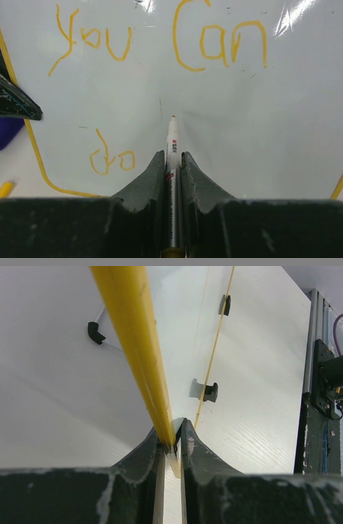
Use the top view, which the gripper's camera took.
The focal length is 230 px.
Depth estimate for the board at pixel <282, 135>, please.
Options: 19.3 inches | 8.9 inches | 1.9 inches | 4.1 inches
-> 8.9 inches
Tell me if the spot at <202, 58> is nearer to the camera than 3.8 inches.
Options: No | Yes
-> No
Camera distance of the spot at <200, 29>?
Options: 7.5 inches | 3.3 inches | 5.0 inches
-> 7.5 inches
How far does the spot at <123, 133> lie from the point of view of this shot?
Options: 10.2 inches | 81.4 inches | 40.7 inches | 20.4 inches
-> 10.2 inches
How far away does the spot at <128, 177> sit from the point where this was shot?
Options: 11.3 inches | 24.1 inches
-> 11.3 inches
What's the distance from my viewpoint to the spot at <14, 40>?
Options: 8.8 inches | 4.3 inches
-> 8.8 inches
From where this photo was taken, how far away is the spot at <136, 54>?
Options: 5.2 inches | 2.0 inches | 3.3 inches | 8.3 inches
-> 8.3 inches
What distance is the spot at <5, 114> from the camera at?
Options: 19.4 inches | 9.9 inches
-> 9.9 inches
